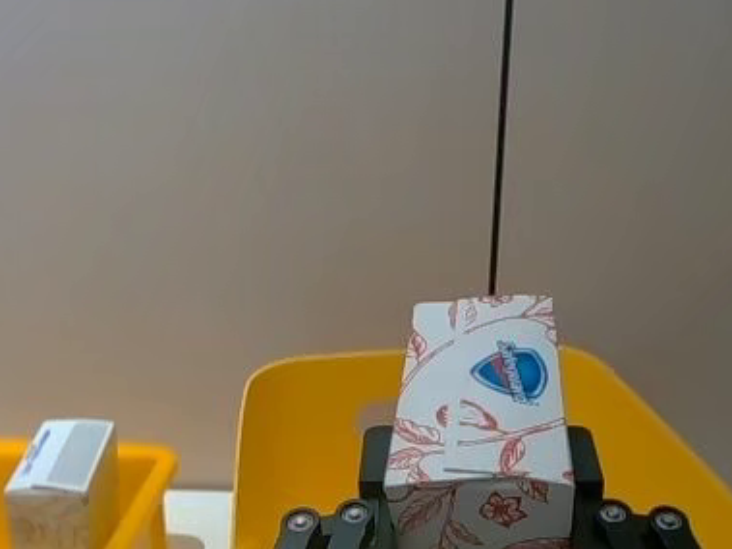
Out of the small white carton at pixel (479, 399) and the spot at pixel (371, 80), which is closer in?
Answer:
the small white carton at pixel (479, 399)
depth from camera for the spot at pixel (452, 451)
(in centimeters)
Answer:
15.6 centimeters
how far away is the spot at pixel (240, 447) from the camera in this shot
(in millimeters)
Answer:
352 millimeters
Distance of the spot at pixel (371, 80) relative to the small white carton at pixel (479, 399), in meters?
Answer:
0.289 meters
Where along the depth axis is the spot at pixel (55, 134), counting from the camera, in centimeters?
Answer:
44.6 centimeters
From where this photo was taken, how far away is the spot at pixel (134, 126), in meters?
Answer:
0.440 meters
